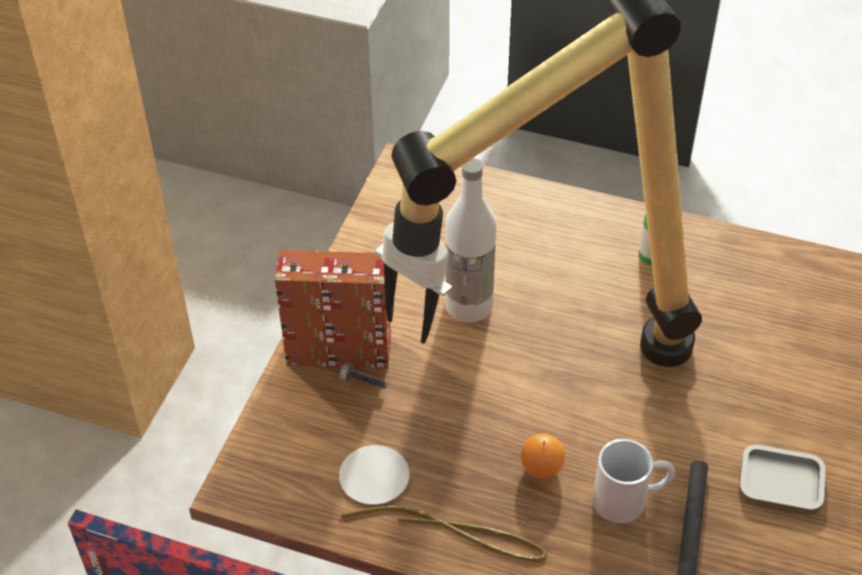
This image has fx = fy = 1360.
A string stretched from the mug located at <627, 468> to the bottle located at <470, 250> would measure 0.39 meters.
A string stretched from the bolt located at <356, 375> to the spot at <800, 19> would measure 2.38 meters.
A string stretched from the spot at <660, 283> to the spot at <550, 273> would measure 0.28 meters.
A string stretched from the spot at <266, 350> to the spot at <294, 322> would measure 1.13 meters.
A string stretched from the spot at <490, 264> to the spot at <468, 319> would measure 0.12 meters.
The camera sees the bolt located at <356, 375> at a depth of 2.04 meters.
